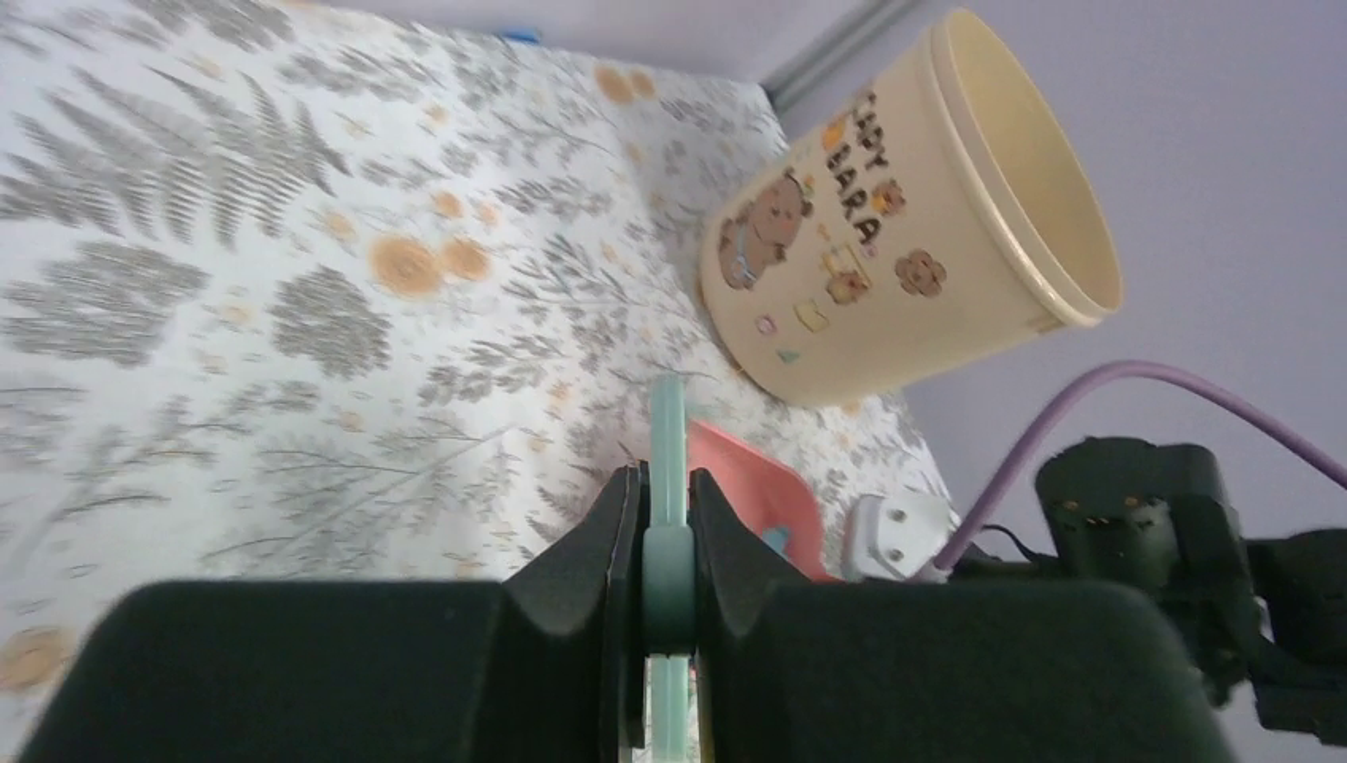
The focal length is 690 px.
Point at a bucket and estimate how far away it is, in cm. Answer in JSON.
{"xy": [909, 250], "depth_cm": 43.1}
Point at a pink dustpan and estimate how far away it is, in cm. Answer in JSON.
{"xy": [764, 488], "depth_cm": 45.6}
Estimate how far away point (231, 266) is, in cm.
33.2
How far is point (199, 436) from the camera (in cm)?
29.9
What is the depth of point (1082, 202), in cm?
54.0
